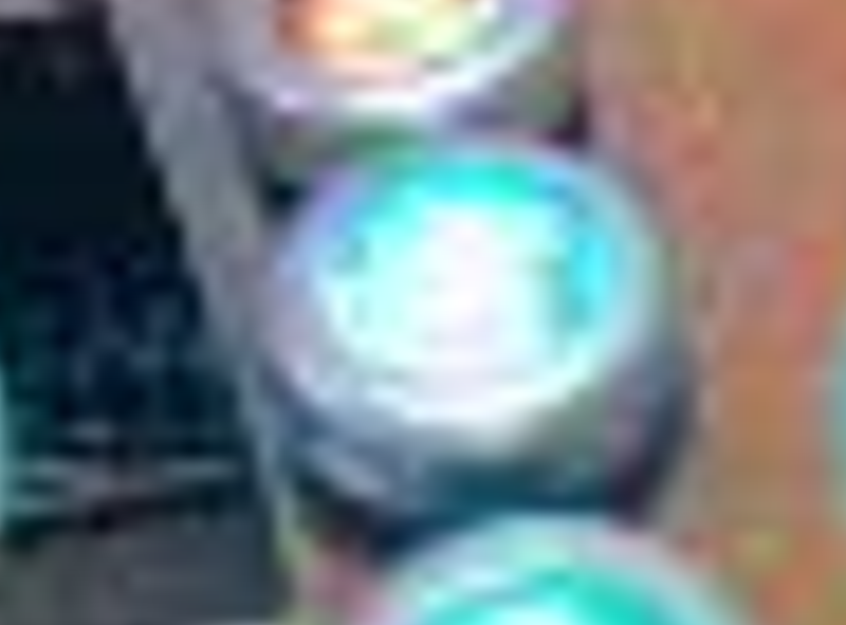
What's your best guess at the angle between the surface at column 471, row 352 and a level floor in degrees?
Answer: approximately 15 degrees
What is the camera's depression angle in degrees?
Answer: approximately 47 degrees
